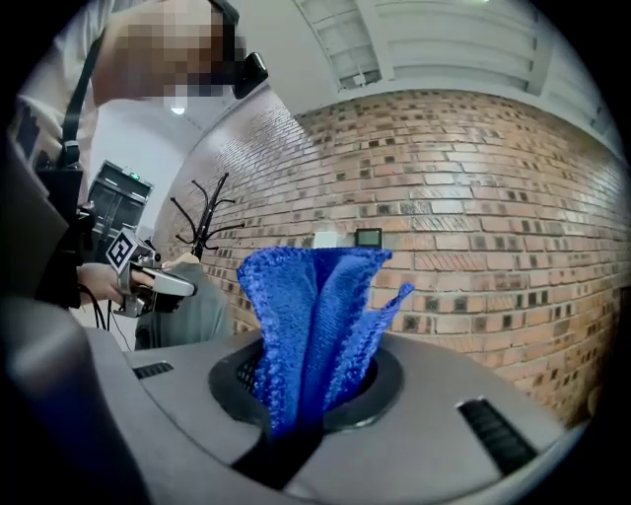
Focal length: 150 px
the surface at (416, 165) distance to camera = 18.4 inches.
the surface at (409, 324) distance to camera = 14.4 inches.
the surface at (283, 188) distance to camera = 28.9 inches.
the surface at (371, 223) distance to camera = 19.6 inches.
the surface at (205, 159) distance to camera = 66.6 inches.
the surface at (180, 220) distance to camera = 56.4 inches.
